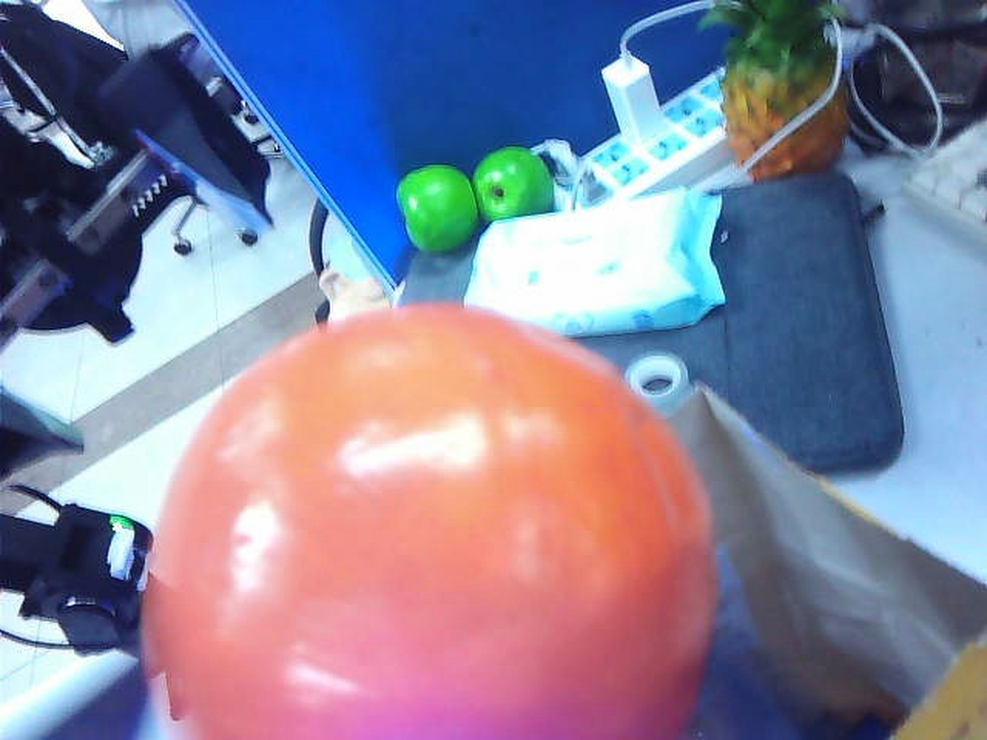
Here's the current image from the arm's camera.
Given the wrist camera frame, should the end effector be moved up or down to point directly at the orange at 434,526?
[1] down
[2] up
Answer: 2
